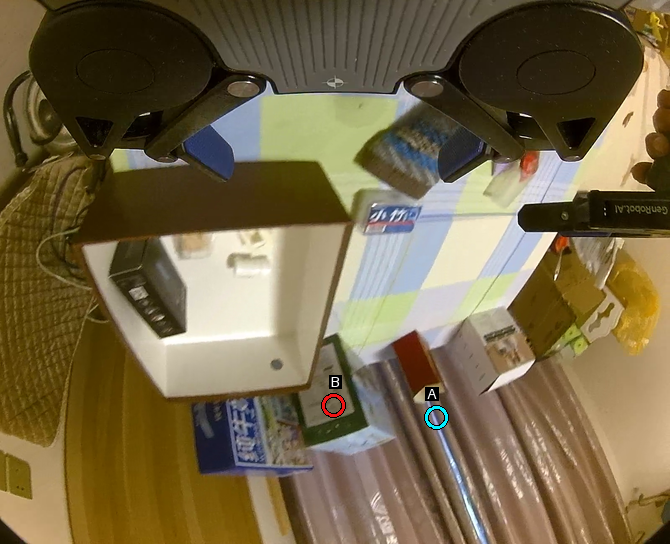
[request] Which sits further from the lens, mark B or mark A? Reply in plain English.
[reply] Mark A is deeper.
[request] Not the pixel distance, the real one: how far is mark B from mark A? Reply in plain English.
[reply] Best guess: 113.6 centimetres.
